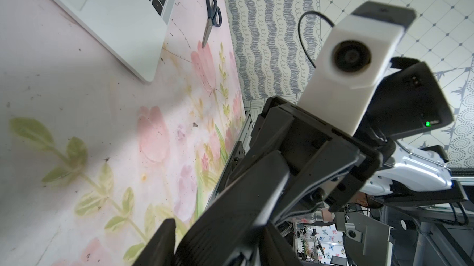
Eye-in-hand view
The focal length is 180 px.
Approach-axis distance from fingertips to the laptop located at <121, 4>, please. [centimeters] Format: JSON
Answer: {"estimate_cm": 15.5}
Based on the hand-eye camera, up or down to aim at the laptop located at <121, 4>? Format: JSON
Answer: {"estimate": "up"}
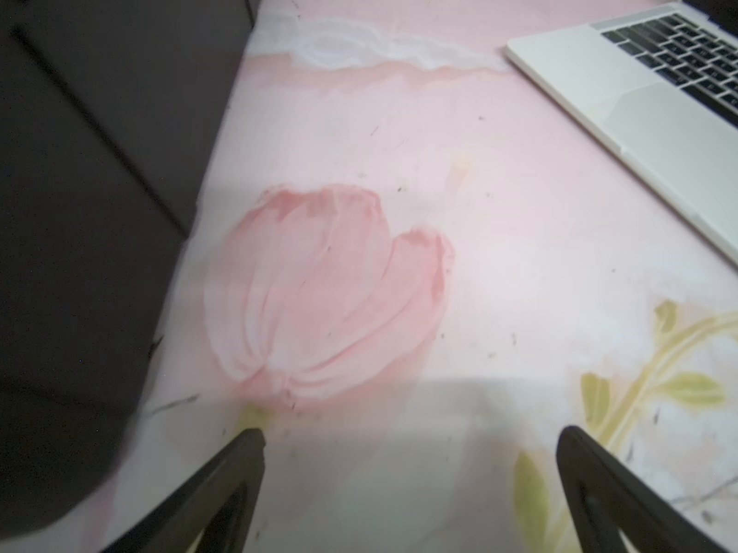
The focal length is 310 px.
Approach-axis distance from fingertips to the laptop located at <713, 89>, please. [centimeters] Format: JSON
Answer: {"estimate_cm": 20.9}
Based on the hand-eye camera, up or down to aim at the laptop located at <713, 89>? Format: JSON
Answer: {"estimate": "up"}
